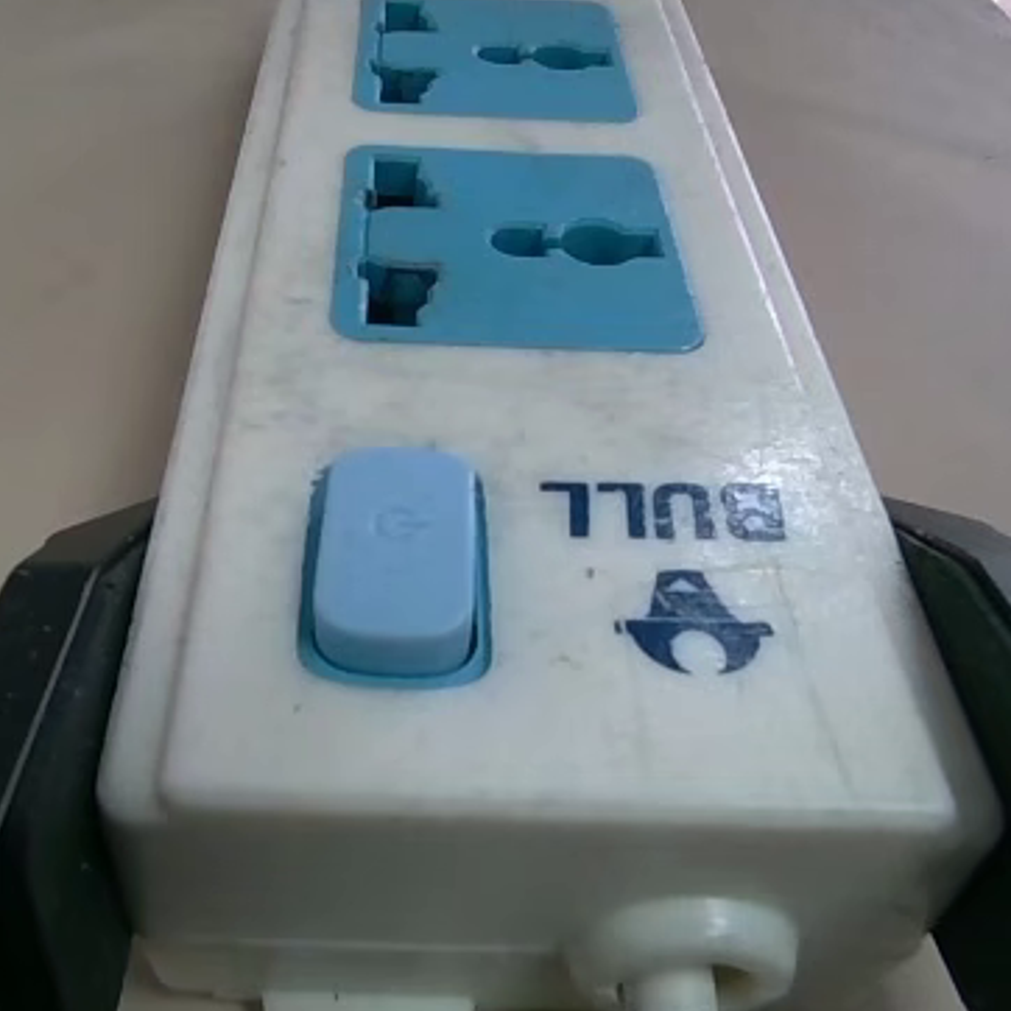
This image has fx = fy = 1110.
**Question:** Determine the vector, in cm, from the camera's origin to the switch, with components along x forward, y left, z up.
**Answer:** 7.4, -0.1, -0.6

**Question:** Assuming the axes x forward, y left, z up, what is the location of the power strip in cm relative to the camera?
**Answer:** 7.1, -0.9, -1.6

